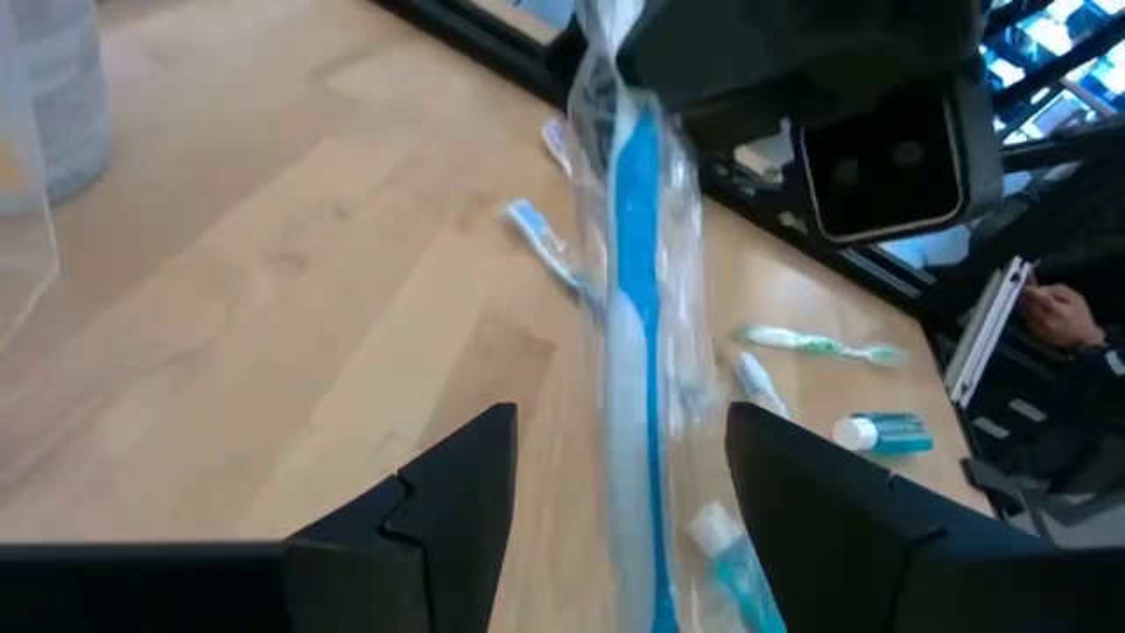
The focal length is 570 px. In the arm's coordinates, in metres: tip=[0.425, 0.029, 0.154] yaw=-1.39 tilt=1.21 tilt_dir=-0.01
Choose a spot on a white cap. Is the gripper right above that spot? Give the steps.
White cap: at (853, 429)
Spot straight below the gripper: below the image
Error right in the image ≈ 0.277 m
Error up in the image ≈ 0.169 m
Image right, in the arm's axes = (cos(yaw), sin(yaw)) = (cos(-1.39), sin(-1.39)) = (0.180, -0.984)
Image up, in the arm's axes = (-sin(yaw), cos(yaw)) = (0.984, 0.180)
Move = error right * image right + error up * image up = 0.277 * (0.180, -0.984) + 0.169 * (0.984, 0.180) = (0.216, -0.242) m
New position = tip + move = (0.425, 0.029) + (0.216, -0.242) = (0.641, -0.213) m
Distance to move = sqrt(0.216^2 + (-0.242)^2) = 0.324 m
Lined up (within 0.02 m)? 0.324 >= 0.02, so no
